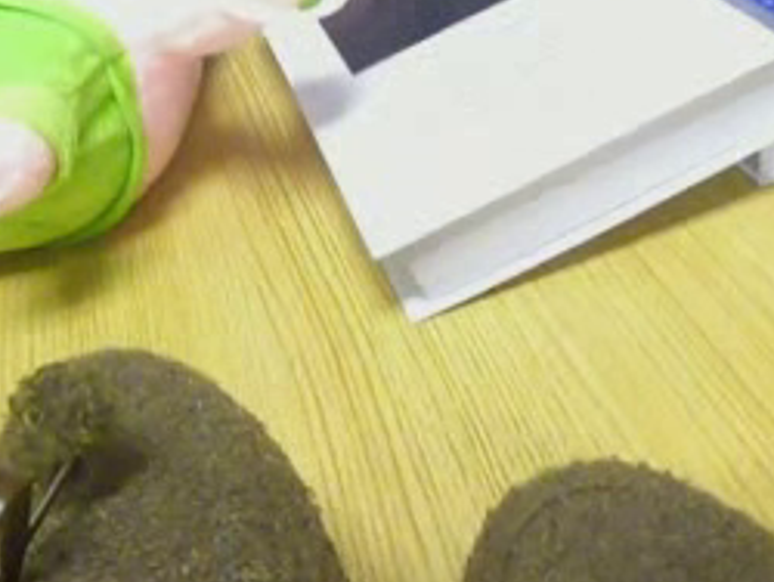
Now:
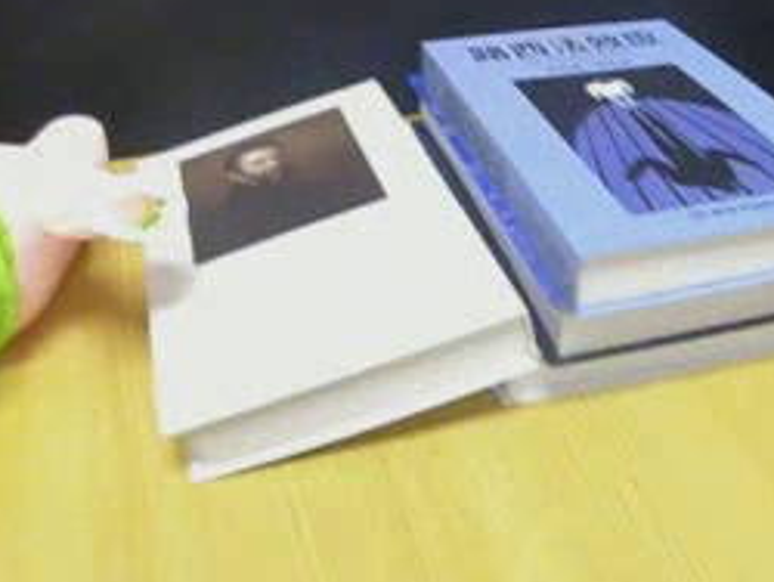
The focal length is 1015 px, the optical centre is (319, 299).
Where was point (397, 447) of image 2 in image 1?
[651, 246]
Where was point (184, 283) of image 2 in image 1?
[345, 94]
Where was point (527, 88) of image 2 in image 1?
out of view
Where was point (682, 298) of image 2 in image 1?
out of view
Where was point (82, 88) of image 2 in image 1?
out of view
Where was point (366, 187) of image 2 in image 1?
out of view
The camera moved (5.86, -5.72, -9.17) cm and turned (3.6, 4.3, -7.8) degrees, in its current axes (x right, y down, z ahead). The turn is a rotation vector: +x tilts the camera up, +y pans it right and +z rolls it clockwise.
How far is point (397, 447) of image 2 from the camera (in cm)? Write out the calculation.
Same point in image 1: (651, 246)
Lens distortion: too large to triangulate
Depth ≈ 43.9 cm
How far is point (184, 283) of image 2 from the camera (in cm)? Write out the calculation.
Same point in image 1: (345, 94)
Lens distortion: too large to triangulate
Depth ≈ 50.1 cm
